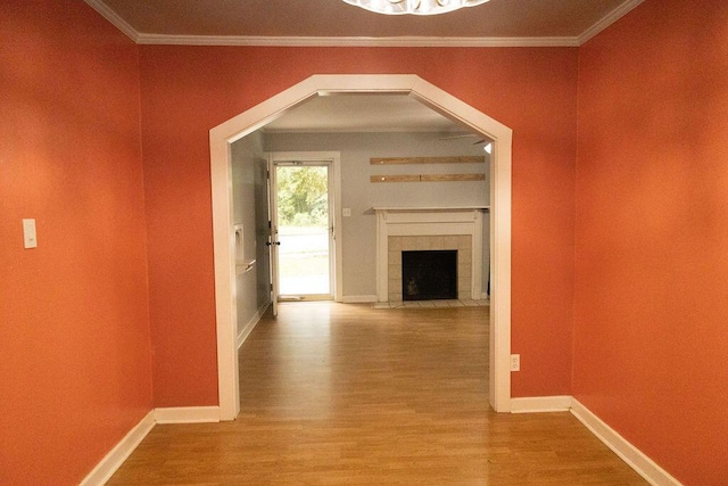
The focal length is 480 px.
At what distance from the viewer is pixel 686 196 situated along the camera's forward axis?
219 centimetres

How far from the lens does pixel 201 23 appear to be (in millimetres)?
2764

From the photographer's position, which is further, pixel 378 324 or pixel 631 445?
pixel 378 324

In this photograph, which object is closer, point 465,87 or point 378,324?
point 465,87

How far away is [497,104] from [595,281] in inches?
50.4

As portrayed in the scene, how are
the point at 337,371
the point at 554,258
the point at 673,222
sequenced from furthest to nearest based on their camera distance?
the point at 337,371 > the point at 554,258 > the point at 673,222

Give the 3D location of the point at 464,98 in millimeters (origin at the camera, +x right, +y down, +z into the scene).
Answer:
(653, -937, 3125)

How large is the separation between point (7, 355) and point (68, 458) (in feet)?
2.23

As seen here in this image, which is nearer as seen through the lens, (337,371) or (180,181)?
(180,181)

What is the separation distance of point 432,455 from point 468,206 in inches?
184

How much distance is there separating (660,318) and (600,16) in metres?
1.70

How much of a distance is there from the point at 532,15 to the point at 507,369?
219cm

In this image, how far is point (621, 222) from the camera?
2676mm

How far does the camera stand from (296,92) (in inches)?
120

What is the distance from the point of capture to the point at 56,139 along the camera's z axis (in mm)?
2117

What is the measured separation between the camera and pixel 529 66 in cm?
313

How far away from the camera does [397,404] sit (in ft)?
11.2

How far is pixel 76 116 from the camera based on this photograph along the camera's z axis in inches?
90.1

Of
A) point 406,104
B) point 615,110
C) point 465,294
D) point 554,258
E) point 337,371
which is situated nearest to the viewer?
point 615,110

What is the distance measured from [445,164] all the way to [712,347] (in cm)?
515

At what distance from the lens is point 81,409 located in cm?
229

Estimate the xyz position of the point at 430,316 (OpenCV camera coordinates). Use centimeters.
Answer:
(83, 93, 603)

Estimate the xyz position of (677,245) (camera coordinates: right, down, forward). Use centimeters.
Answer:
(147, 1, 225)
